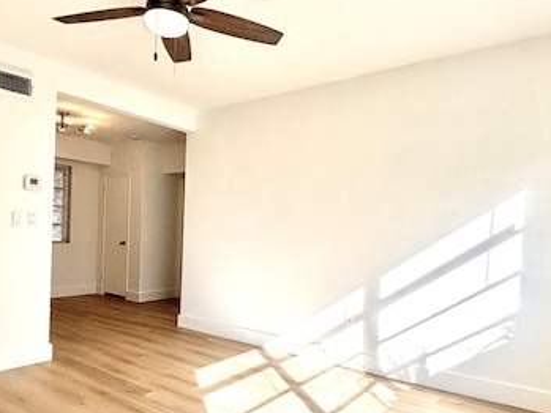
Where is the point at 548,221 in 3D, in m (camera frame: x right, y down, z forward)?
(1.84, 0.12, 2.58)

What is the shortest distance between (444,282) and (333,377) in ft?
3.82

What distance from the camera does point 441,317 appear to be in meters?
2.92

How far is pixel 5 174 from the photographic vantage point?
10.7ft

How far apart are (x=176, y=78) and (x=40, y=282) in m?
2.22

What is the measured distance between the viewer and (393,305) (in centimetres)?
316

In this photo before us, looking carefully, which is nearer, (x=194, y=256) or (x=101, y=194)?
(x=194, y=256)

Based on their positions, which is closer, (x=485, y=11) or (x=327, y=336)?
(x=485, y=11)

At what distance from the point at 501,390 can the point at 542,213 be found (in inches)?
50.1

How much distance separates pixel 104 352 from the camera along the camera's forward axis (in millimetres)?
3650

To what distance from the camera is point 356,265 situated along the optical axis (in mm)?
3413

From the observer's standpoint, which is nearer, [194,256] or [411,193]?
[411,193]

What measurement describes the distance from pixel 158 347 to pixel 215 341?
1.94 feet

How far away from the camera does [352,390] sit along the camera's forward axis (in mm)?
2838

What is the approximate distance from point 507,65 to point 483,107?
0.32m

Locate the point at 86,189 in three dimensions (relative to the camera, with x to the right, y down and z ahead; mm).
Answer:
(-3231, -229, 6905)

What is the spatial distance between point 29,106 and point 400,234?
3253 mm

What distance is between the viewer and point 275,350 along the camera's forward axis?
3.78m

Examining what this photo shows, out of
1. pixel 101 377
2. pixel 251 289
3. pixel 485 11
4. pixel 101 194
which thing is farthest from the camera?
pixel 101 194

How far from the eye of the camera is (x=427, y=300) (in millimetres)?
2996

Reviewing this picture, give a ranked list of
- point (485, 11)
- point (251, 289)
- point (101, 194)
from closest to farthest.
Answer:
point (485, 11), point (251, 289), point (101, 194)

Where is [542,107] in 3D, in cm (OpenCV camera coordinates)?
(183, -65, 270)

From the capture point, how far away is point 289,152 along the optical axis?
13.0 ft
